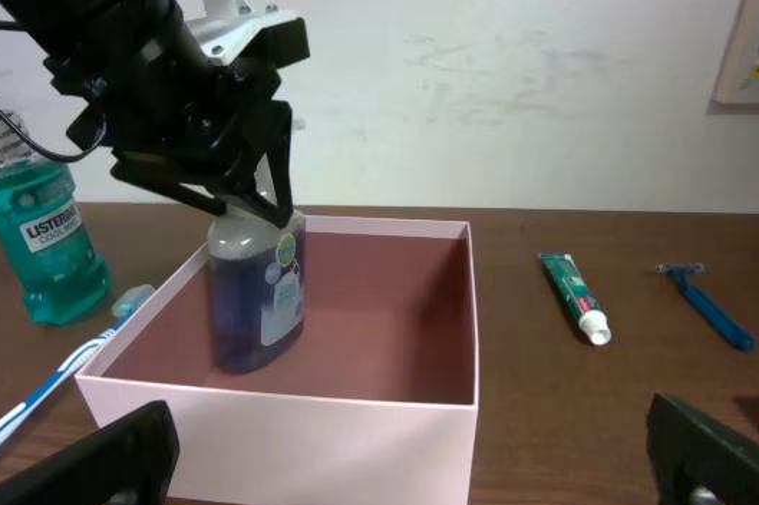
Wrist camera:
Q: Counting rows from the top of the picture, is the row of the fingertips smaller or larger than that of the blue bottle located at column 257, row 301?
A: larger
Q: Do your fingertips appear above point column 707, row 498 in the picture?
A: yes
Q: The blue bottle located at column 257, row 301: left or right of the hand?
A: left
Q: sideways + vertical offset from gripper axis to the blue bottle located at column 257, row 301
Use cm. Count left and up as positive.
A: [+10, -9]
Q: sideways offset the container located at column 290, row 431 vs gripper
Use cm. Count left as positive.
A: +5
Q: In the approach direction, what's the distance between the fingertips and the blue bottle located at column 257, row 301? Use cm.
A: 21
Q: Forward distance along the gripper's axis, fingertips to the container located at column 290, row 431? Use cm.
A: 9
